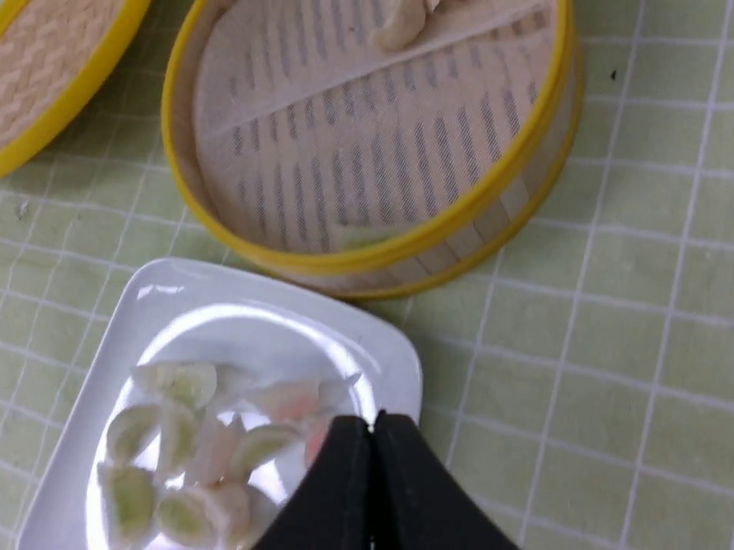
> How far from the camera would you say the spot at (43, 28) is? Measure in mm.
Approximately 622 millimetres
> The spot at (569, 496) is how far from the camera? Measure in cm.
Approximately 36.4 centimetres
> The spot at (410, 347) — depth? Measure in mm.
Approximately 388 millimetres
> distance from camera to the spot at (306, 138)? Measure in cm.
Approximately 46.2 centimetres
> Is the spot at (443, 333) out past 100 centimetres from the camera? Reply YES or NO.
NO
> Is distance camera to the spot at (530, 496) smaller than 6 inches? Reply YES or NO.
NO
